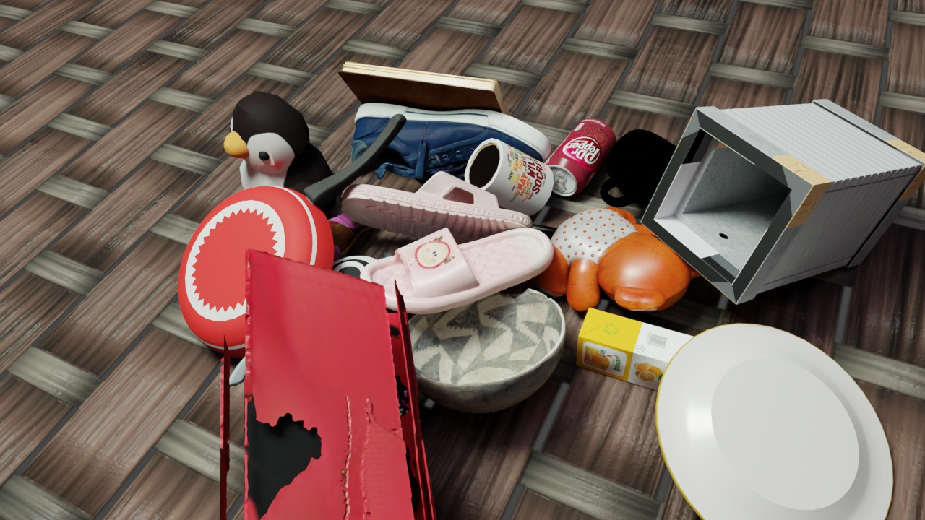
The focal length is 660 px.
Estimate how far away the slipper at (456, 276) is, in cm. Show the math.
Edges: (385, 302), (548, 236)
True size parallel to the image plane ≈ 19.7 cm
Apparent size = √((548 - 385)² + (302 - 236)²) = 176 px
Distance from the camera = focal length · true size / apparent size = 660 · 19.7 / 176 = 73.9 cm
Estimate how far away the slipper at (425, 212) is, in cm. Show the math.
Edges: (341, 204), (531, 219)
True size parallel to the image plane ≈ 23.8 cm
Apparent size = √((531 - 341)² + (219 - 204)²) = 191 px
Distance from the camera = focal length · true size / apparent size = 660 · 23.8 / 191 = 82.2 cm
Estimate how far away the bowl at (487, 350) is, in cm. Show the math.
Edges: (412, 350), (562, 350)
True size parallel to the image plane ≈ 15.8 cm
Apparent size = 562 - 412 = 150 px
Distance from the camera = focal length · true size / apparent size = 660 · 15.8 / 150 = 69.5 cm
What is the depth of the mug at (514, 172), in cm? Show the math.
Edges: (470, 156), (550, 197)
True size parallel to the image plane ≈ 11.8 cm
Apparent size = √((550 - 470)² + (197 - 156)²) = 90 px
Distance from the camera = focal length · true size / apparent size = 660 · 11.8 / 90 = 86.5 cm
